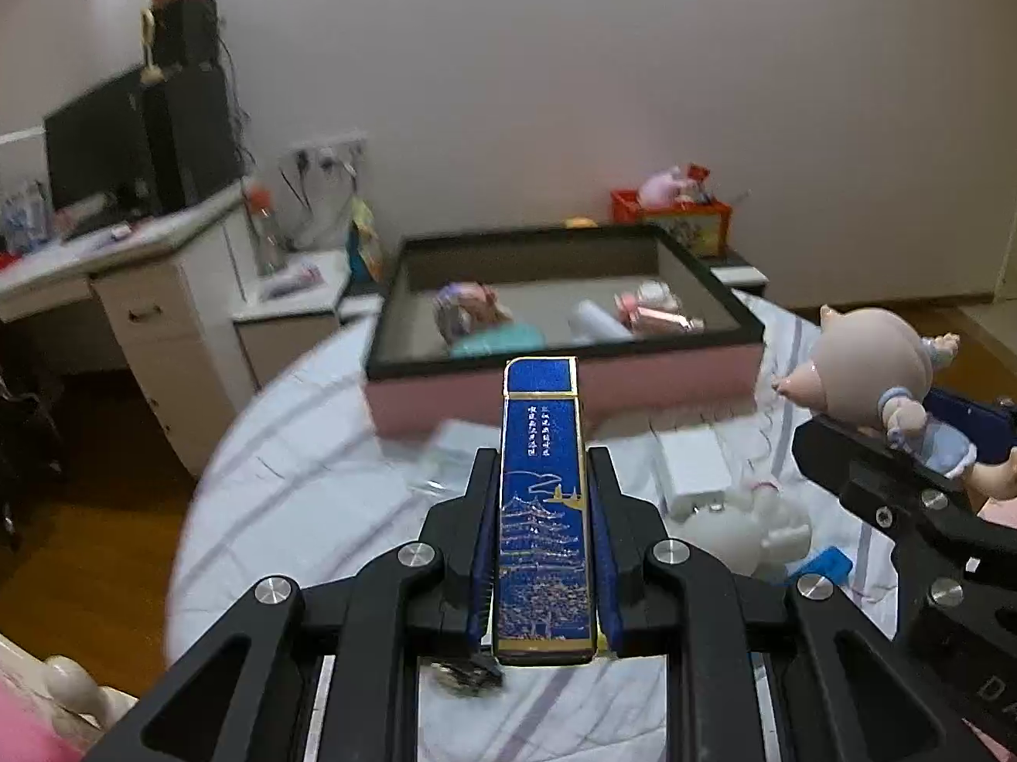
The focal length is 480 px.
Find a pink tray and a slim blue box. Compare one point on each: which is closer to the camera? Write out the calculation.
Pink tray: pixel (665, 380), depth ≈ 31.7 cm
Slim blue box: pixel (545, 511), depth ≈ 9.8 cm
Depths: 9.8 < 31.7
Answer: slim blue box
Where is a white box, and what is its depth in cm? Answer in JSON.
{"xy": [692, 469], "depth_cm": 25.5}
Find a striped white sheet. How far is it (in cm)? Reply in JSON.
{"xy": [302, 496], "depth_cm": 25.6}
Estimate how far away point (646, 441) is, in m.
0.300
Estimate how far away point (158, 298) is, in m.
0.828
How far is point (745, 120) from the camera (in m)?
1.367
